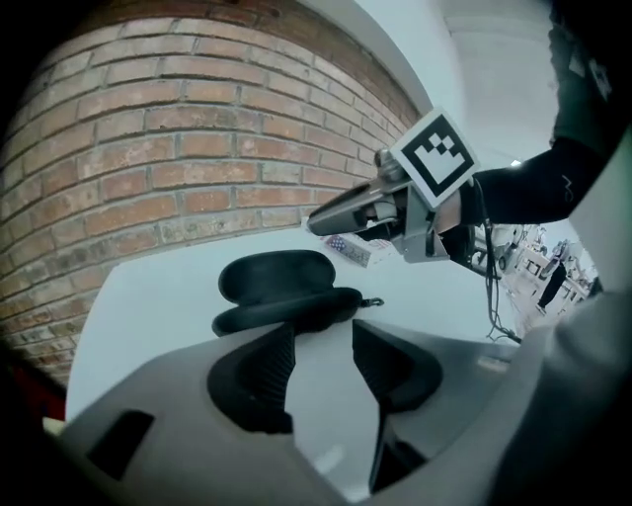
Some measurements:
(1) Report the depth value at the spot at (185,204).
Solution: 24.6 cm
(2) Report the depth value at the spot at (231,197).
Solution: 30.8 cm
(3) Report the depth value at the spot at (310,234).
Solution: 42.1 cm
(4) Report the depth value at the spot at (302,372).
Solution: 11.8 cm
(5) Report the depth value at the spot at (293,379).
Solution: 11.0 cm
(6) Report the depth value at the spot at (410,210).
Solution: 12.1 cm
